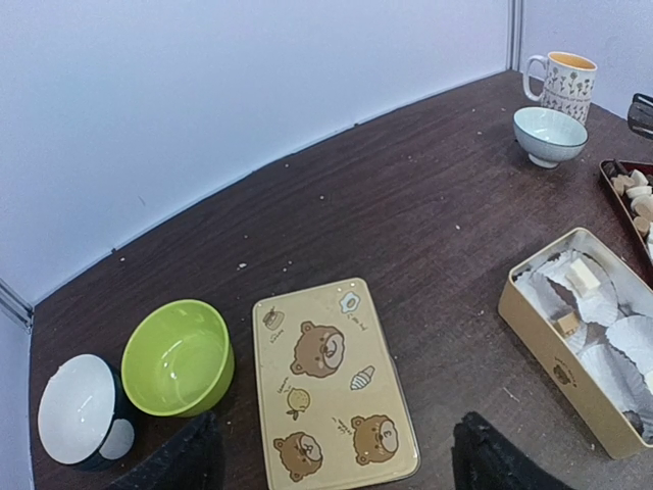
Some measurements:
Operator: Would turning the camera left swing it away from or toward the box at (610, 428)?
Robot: away from
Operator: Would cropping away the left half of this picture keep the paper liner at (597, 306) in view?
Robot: yes
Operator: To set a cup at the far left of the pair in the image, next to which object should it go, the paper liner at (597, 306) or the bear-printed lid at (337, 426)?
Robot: the bear-printed lid
